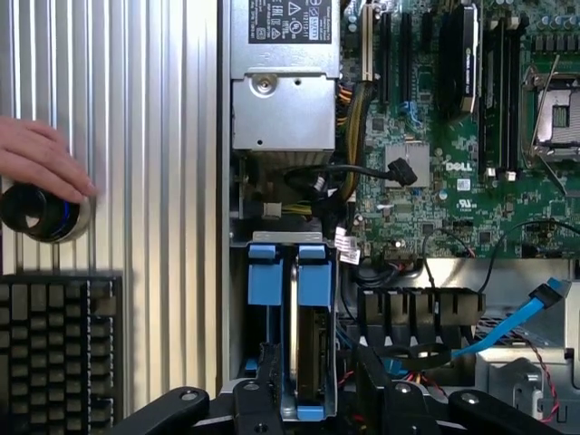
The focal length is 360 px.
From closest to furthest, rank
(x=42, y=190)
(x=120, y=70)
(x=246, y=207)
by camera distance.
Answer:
(x=246, y=207) → (x=42, y=190) → (x=120, y=70)

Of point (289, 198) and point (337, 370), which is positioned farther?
point (289, 198)

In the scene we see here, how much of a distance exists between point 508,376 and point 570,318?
0.079 metres

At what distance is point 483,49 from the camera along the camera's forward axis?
13.78 inches

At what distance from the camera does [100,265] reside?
39.4 centimetres

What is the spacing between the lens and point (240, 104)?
8.60 inches

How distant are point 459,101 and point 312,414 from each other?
0.882ft

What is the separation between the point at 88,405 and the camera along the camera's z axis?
36.3cm

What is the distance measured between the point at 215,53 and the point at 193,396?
14.83 inches

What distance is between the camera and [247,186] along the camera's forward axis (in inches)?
10.03

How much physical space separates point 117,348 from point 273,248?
25.9 cm

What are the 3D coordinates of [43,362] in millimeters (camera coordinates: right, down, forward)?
(-252, 145, 362)

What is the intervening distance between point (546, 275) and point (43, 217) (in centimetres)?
52.0

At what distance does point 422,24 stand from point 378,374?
367 mm

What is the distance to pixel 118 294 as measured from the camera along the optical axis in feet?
1.249

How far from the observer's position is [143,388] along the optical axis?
0.396 metres

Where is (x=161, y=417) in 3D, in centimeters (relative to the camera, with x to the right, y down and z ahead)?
(-3.0, 4.6, 8.3)

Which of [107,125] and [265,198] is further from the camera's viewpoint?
[107,125]

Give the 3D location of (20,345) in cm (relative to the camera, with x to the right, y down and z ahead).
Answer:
(-27.7, 12.8, 36.3)

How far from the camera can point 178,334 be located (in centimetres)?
39.5

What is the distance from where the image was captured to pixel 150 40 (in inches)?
15.27

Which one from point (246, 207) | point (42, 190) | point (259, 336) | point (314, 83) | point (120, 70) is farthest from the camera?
point (120, 70)

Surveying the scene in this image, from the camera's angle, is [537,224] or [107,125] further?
[107,125]
